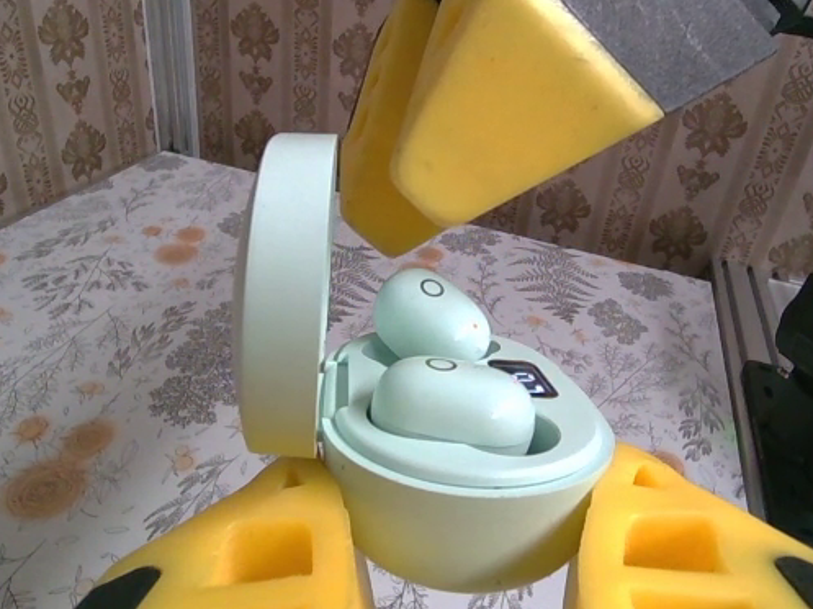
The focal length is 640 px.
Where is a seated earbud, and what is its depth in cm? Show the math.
Position in the image: (435, 398)
Edges: (377, 388), (533, 416)
Span in the image = sqrt((533 - 377)^2 + (416 - 388)^2) = 158 px
True span: about 2.2 cm
Depth = focal length * true span / span in the image = 640 * 2.2 / 158 = 8.9 cm
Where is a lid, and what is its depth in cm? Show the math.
Position in the image: (282, 272)
Edges: (271, 453), (292, 134)
Span in the image = sqrt((292 - 271)^2 + (453 - 134)^2) = 320 px
True span: about 4.5 cm
Depth = focal length * true span / span in the image = 640 * 4.5 / 320 = 9.0 cm
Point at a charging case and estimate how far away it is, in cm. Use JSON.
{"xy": [450, 516], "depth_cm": 8.0}
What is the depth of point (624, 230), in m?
0.784
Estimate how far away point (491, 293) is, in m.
0.637
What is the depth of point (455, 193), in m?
0.102
